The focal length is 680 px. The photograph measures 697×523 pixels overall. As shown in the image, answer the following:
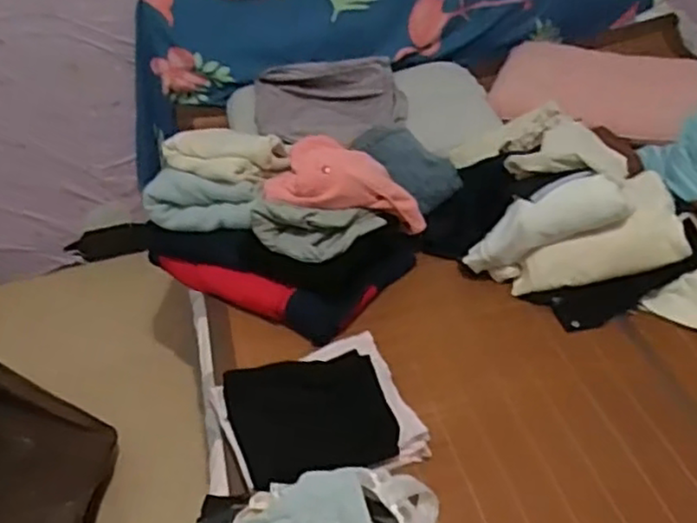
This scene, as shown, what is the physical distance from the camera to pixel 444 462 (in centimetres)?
107.5

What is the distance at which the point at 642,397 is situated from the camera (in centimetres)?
110.6

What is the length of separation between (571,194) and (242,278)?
2.125ft

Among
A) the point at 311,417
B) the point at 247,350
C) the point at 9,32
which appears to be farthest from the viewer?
the point at 9,32

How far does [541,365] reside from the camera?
3.963ft

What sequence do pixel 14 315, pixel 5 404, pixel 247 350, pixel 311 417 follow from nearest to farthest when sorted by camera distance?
pixel 311 417, pixel 247 350, pixel 5 404, pixel 14 315

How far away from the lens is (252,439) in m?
1.066

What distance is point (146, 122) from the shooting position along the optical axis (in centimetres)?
193.5

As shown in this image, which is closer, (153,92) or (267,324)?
(267,324)

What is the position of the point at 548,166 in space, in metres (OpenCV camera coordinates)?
(0.389, -0.184, 1.321)

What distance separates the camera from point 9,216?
205.5 cm

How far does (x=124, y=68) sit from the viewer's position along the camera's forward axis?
6.167 ft

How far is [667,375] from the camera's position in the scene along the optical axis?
44.50 inches

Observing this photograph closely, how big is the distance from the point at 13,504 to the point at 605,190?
133.3 centimetres

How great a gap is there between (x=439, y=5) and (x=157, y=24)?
76.3 centimetres

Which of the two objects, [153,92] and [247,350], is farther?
[153,92]

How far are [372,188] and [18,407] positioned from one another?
920 mm

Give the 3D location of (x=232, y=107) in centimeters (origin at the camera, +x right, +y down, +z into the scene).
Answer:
(-31.1, -41.2, 181.3)

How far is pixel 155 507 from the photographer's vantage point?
144.9 cm

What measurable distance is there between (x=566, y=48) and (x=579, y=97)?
0.317 m

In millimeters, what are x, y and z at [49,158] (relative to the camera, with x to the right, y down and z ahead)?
(-878, -302, 1984)

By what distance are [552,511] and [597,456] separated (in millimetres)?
118
